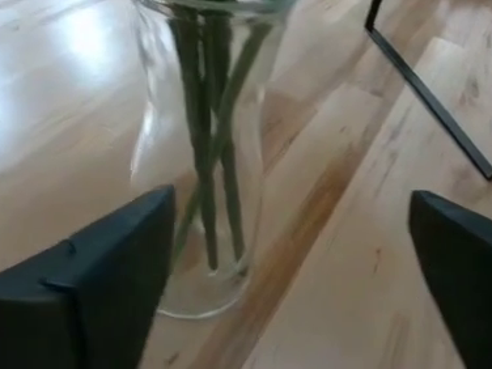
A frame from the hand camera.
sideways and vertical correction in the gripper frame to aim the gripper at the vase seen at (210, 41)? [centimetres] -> It's 2.3 cm to the left and 4.1 cm up.
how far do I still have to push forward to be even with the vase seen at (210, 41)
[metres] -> Roughly 0.013 m.
